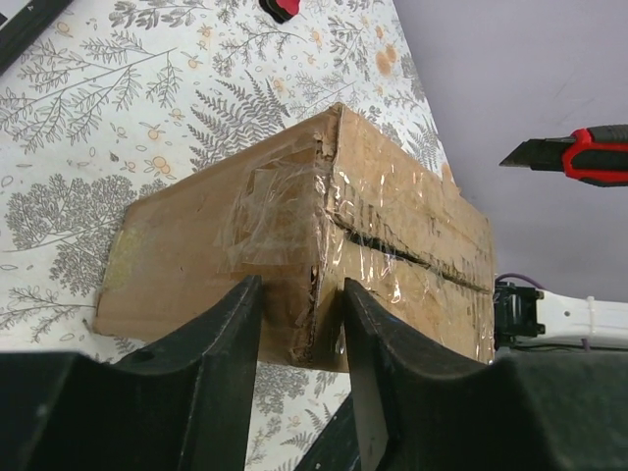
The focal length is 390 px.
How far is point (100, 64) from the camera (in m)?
0.303
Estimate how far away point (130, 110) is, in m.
0.315
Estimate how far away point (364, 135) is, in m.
0.164
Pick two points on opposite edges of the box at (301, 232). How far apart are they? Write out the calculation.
Real span ≈ 26.0 cm
Endpoints: (127, 210), (492, 257)
Apparent span = √((492 − 127)² + (257 − 210)²) = 368 px
